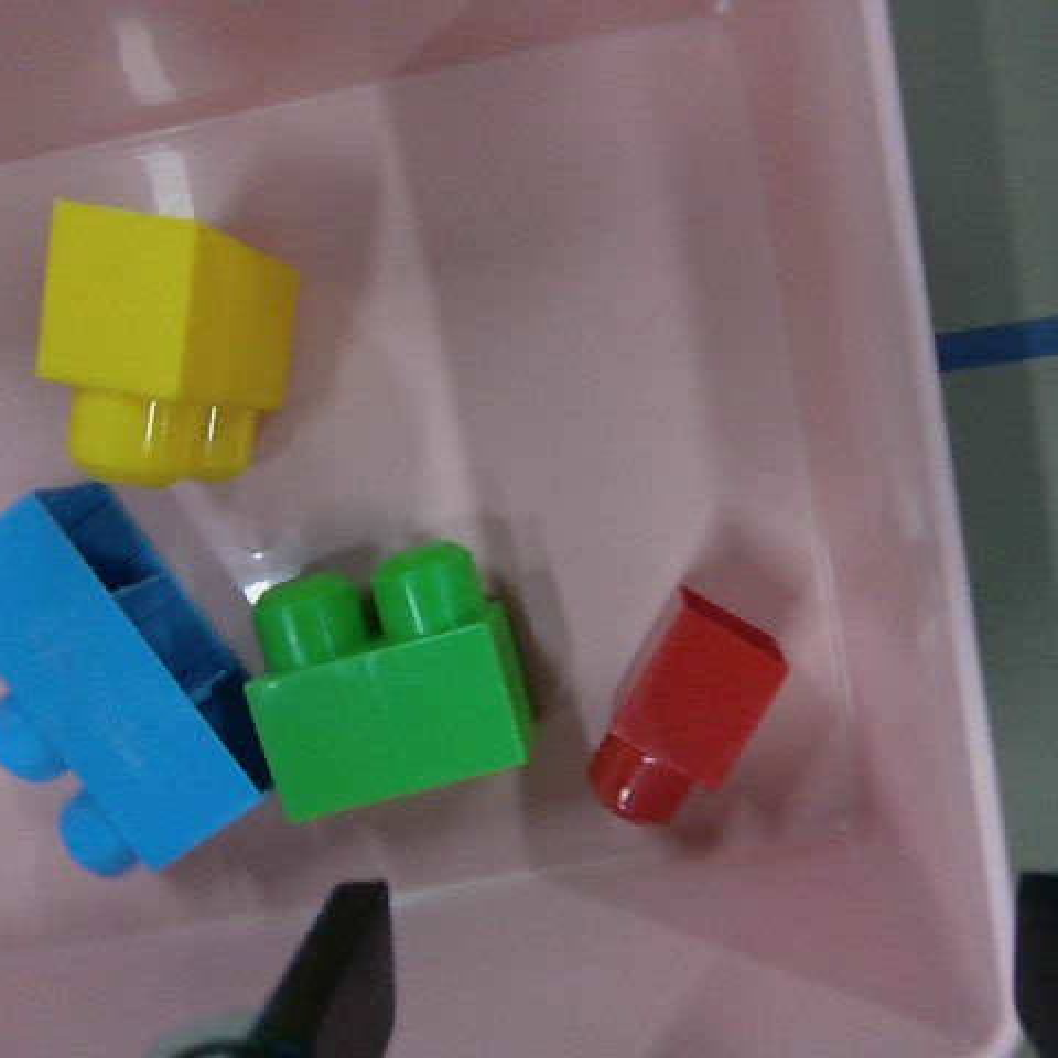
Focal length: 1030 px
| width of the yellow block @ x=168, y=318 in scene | 0.06 metres |
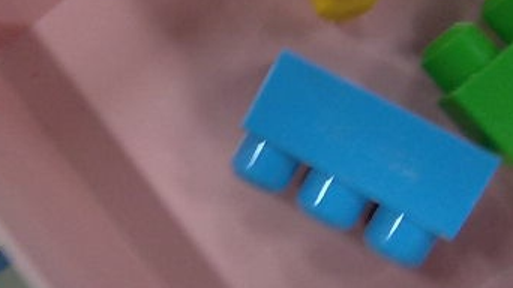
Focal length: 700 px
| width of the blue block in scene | 0.06 metres |
